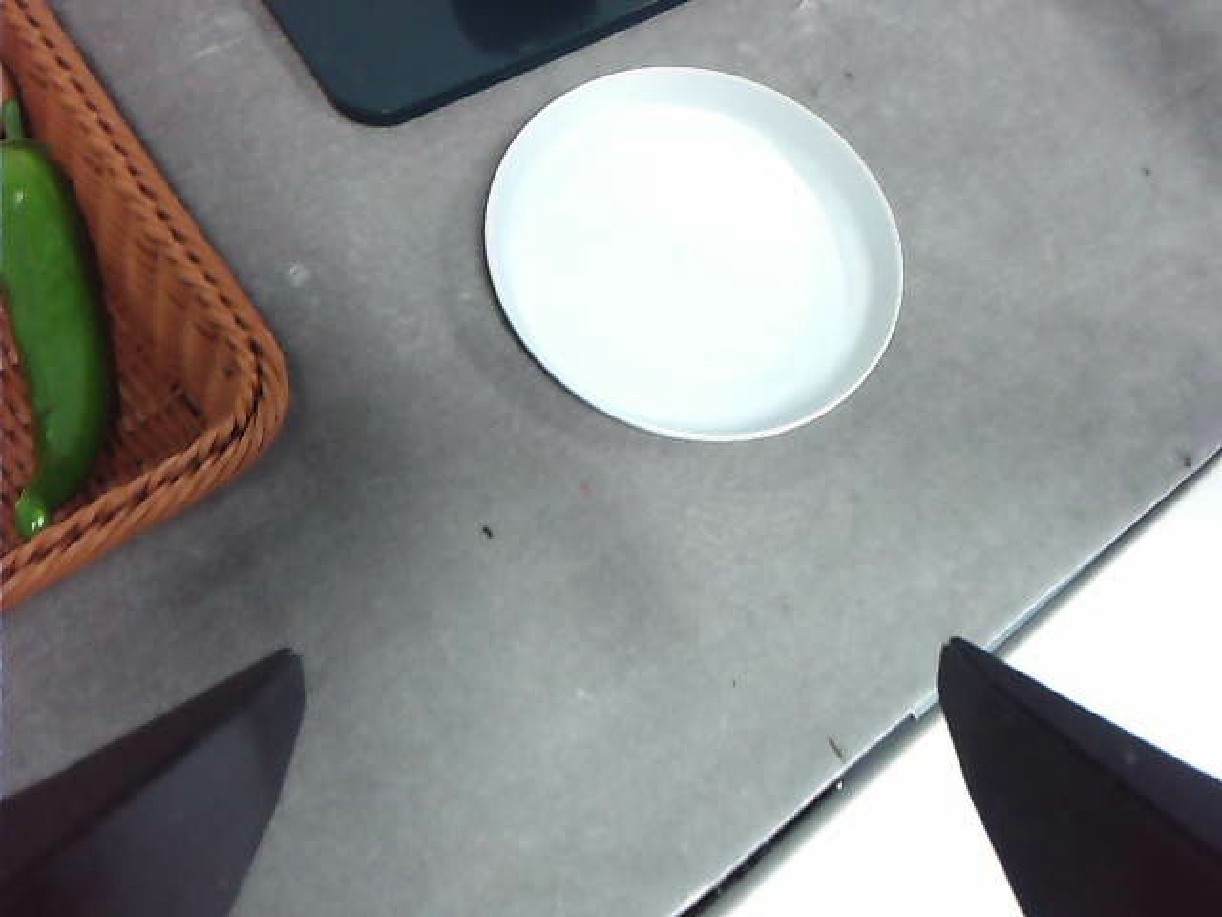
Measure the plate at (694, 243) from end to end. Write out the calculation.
True size ≈ 18.7 cm
Opposite edges: (505, 159), (884, 348)
Size in the image = √((884 − 505)² + (348 − 159)²) = 424 px
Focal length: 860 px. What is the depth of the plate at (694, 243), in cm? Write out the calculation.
Depth = focal length × true size ÷ size in the image = 860 × 18.7 ÷ 424 = 37.9 cm
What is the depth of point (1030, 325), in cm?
41.7
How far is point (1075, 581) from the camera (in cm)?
37.7
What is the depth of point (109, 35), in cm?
39.2
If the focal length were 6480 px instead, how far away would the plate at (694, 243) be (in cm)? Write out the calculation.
Depth = focal length × true size ÷ size in the image = 6480 × 18.7 ÷ 424 = 285.8 cm
